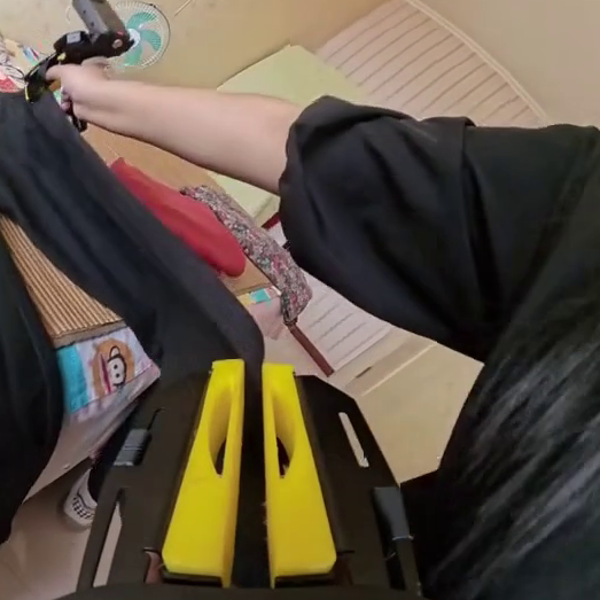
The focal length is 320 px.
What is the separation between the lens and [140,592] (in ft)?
0.12

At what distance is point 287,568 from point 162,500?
3.3cm

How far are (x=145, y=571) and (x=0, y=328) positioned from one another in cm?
26.7

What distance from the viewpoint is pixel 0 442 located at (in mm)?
173

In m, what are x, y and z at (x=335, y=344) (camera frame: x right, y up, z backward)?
(0.289, -0.354, -2.600)

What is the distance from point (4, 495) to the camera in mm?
174

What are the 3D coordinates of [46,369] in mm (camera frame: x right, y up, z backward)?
(-225, -52, -228)

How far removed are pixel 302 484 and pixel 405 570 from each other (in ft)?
0.11

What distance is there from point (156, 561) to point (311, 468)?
44mm

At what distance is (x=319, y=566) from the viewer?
0.169 feet

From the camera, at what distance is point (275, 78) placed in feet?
6.61

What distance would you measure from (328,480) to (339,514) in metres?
0.01

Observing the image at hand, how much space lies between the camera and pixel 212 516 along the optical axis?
0.192 ft

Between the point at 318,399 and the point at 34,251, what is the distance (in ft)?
1.20

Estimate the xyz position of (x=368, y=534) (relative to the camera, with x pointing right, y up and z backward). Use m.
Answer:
(0.017, -0.051, -0.059)

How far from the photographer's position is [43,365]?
0.23m

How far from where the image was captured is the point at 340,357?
8.553ft

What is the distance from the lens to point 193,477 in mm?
67
